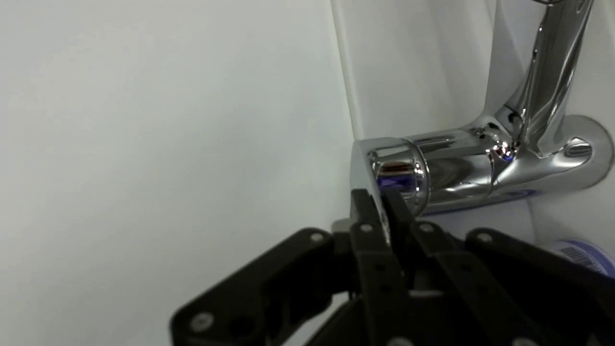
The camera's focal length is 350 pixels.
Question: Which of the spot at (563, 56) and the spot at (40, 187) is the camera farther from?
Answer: It would be the spot at (40, 187).

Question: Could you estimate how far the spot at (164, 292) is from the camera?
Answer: It's about 24.9 cm away.

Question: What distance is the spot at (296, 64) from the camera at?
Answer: Looks like 29.3 cm.

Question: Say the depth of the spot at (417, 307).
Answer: The camera is 8.8 cm from the spot at (417, 307).

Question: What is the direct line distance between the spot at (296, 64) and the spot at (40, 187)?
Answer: ~20.5 cm

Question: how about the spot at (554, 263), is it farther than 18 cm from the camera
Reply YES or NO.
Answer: NO

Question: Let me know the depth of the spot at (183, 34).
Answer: Close to 27.1 cm.

